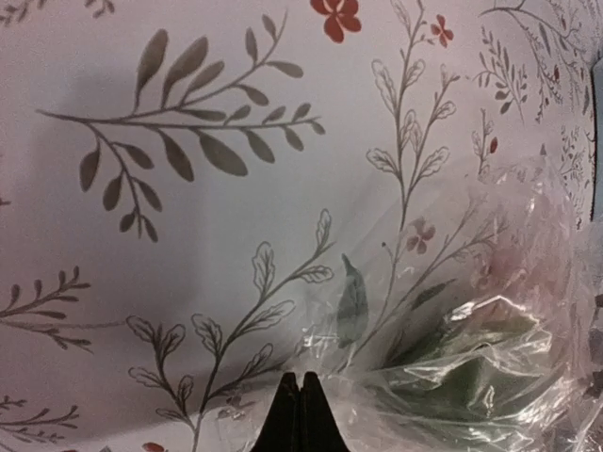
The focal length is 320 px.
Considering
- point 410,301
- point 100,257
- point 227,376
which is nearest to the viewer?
point 100,257

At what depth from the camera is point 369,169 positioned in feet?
0.30

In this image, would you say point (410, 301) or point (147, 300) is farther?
point (410, 301)

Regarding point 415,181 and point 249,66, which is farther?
point 415,181

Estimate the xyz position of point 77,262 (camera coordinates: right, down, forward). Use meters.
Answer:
(-0.051, 0.009, 0.062)

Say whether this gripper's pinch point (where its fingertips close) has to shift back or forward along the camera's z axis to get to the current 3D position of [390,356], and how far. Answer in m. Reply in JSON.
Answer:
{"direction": "forward", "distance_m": 0.025}

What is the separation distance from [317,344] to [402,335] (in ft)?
0.13

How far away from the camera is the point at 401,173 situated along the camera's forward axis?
9.9 cm

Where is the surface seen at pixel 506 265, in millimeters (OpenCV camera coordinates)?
(109, 23, 145)

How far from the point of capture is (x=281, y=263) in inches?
3.39

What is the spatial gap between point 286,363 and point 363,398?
4.1cm

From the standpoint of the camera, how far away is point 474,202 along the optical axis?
12.2 cm

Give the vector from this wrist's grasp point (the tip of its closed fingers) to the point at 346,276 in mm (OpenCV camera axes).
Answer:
(14, -35, 6)

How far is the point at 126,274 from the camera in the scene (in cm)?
6.8

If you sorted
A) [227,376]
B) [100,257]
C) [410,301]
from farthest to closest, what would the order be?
[410,301] > [227,376] > [100,257]

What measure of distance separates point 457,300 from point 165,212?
4.94 inches

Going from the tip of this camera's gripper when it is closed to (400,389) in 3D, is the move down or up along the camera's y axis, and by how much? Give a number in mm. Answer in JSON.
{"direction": "down", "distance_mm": 18}

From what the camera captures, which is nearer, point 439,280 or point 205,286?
point 205,286

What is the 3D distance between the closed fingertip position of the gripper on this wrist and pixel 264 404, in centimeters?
1.6

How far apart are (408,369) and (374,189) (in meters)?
0.08

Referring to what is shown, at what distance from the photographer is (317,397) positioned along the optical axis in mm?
76

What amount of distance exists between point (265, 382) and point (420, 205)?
79 millimetres

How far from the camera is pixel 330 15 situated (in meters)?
0.07

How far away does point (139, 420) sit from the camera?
0.253 feet

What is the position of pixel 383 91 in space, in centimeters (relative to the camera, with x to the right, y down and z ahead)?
(2.5, -3.8, 8.8)

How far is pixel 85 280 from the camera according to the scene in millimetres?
63

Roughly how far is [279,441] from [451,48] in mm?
132
